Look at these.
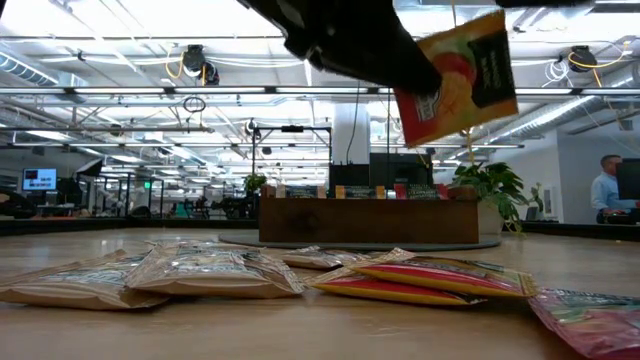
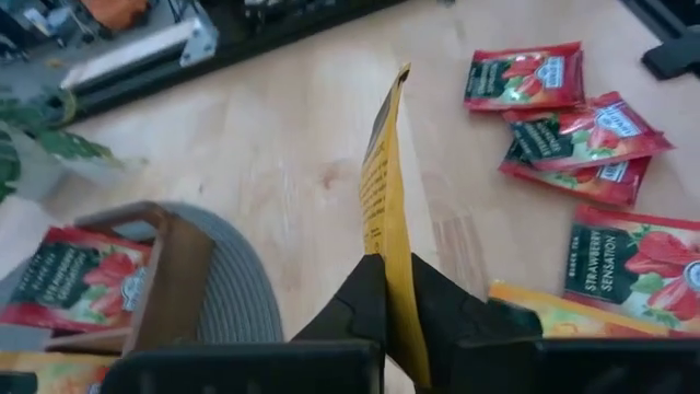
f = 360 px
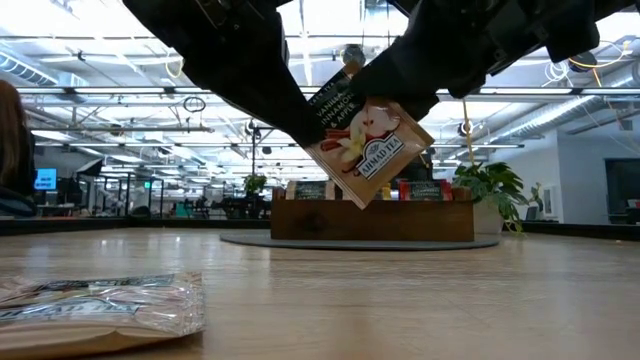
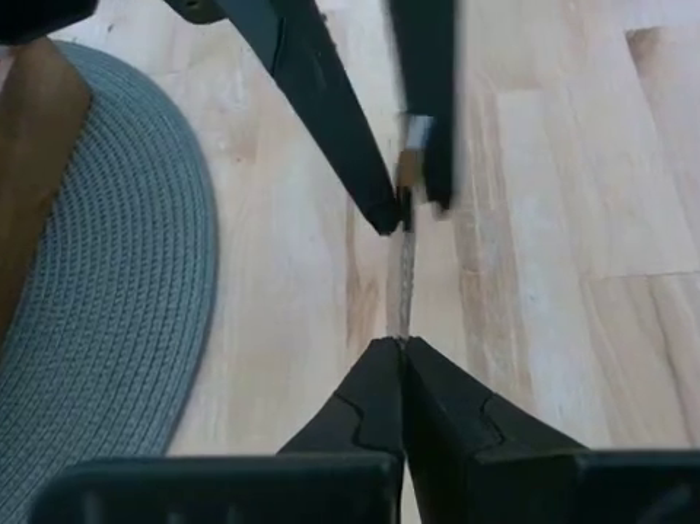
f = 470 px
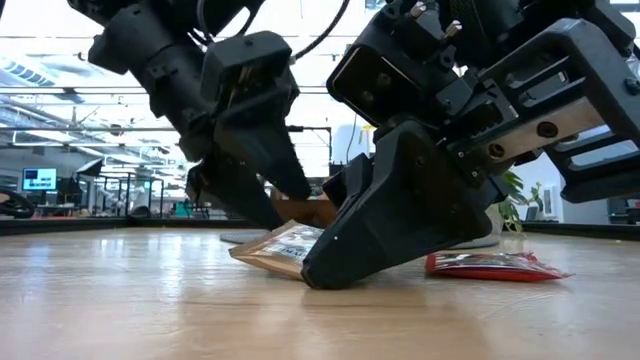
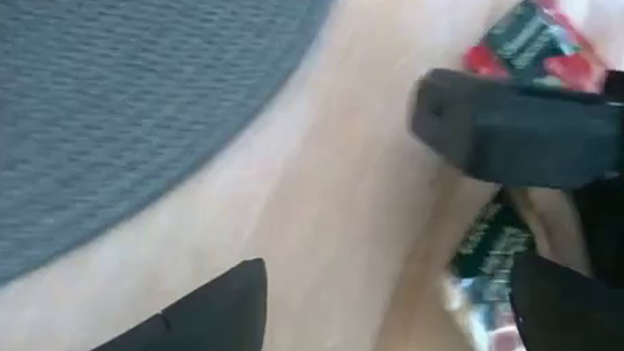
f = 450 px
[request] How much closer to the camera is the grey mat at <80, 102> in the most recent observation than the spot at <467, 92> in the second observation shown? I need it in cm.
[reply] 14.9 cm
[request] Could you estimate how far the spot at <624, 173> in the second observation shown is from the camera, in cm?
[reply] 20.2 cm
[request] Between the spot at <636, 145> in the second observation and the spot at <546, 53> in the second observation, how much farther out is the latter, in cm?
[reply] 6.0 cm
